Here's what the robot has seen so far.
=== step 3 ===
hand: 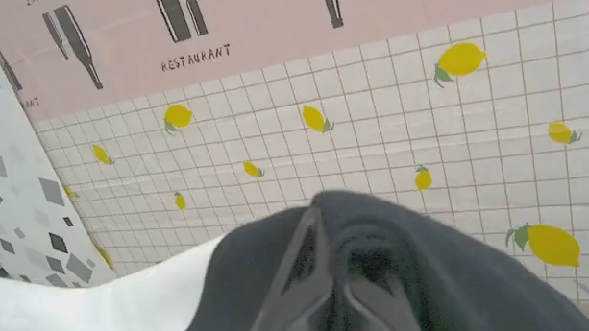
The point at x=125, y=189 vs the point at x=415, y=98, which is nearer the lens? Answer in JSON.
{"estimate": "point at x=415, y=98"}
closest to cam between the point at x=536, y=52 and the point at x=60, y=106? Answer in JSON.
{"estimate": "point at x=536, y=52"}
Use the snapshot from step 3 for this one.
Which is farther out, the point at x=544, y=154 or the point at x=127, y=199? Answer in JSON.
{"estimate": "point at x=127, y=199"}
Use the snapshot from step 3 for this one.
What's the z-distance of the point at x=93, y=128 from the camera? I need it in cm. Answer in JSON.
{"estimate_cm": 114.9}
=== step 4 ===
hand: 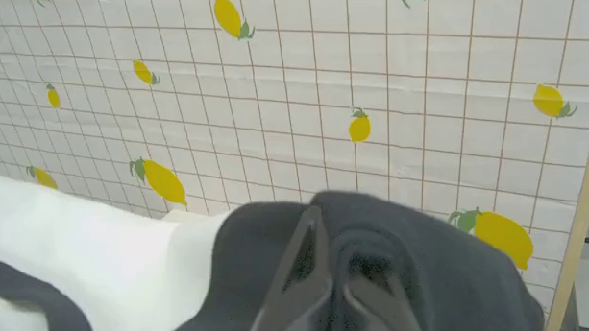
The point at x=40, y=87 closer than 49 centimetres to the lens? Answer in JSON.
{"estimate": false}
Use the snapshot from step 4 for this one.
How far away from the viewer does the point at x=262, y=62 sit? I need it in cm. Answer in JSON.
{"estimate_cm": 66.5}
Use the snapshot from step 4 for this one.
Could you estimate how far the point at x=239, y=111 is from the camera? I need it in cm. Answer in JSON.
{"estimate_cm": 72.3}
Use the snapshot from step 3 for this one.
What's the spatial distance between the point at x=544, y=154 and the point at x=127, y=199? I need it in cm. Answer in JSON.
{"estimate_cm": 95.2}
